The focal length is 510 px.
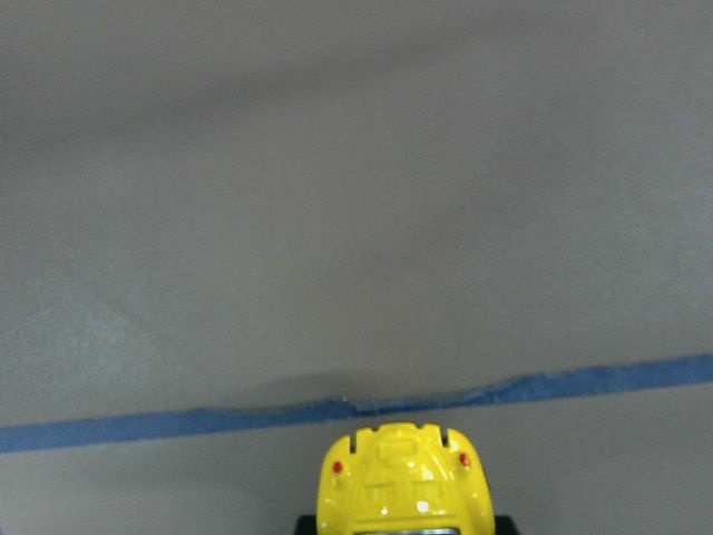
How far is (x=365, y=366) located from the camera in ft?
0.580

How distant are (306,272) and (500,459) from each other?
93 millimetres

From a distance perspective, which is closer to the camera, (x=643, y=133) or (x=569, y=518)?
(x=643, y=133)

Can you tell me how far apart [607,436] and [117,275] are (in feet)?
0.581

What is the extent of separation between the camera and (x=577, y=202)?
0.164 metres

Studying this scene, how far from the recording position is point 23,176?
0.176m

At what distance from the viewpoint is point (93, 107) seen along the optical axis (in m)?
0.171

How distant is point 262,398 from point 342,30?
126mm

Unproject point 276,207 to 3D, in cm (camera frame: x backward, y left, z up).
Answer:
(-17.2, 2.7, 1.9)

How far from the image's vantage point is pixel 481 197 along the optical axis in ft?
0.545

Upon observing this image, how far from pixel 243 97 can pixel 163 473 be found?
13.7cm

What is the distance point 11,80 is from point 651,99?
20.7cm

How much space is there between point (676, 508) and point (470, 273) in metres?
0.109

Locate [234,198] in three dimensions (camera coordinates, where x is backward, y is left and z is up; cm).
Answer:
(-17.2, 4.1, 2.2)

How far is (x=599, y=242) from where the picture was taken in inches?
6.51

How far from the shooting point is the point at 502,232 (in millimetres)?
167

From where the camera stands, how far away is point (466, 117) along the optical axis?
163 mm

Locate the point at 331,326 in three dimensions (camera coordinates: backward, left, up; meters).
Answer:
(-0.176, 0.009, -0.021)

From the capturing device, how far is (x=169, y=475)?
0.189 m
